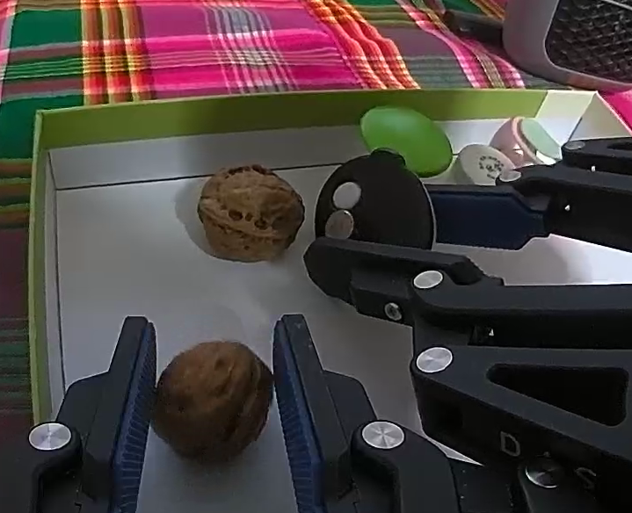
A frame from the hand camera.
Does the walnut at [214, 411] appear closer to the camera than the spot at [400, 203] in this picture? True or false?
Answer:
True.
Where along the depth axis is the spot at [453, 176], counting from the camera? Answer in a sentence.
Answer:
I'd say 198 mm.
Depth of the spot at [69, 228] from the viewer? Tell me briefly.
Answer:
Approximately 159 mm.
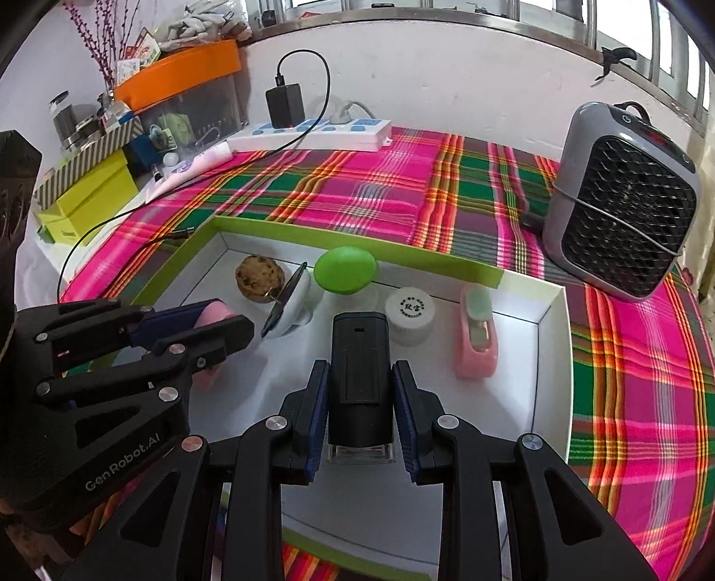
Does the spot at [155, 157] appear closer to the camera than the spot at [142, 210] in this picture? True or false?
Answer:
False.
Where along the depth axis is the spot at [156, 328], counting from the camera? Answer in a sentence.
Answer:
I'd say 111 mm.
Depth of the spot at [437, 164] from the viewer? Tell me briefly.
Answer:
Approximately 295 mm.
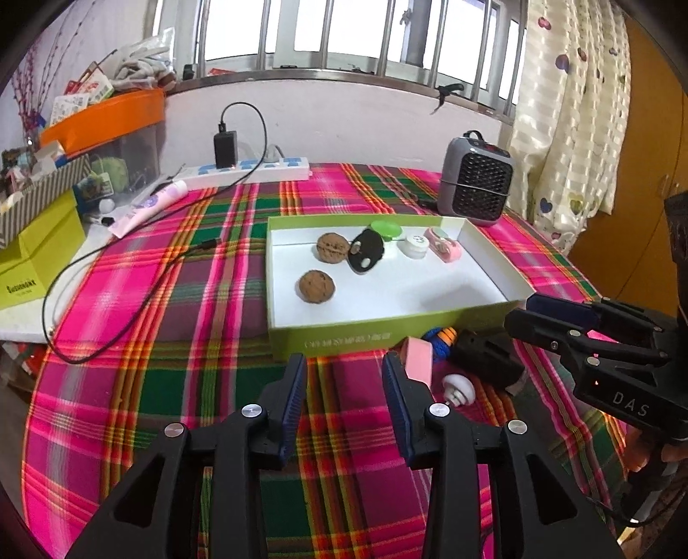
Does the spot at [232, 187] appear closer to the camera than the pink eraser at [419, 359] in this picture? True or false?
Answer:
False.
Where along the depth axis is the small white knob at [459, 389], counting from the camera? Answer in a sentence.
Answer:
I'd say 147 mm.
Depth of the black block at [488, 359] from the viewer? Tell me briefly.
Answer:
Approximately 168 mm.
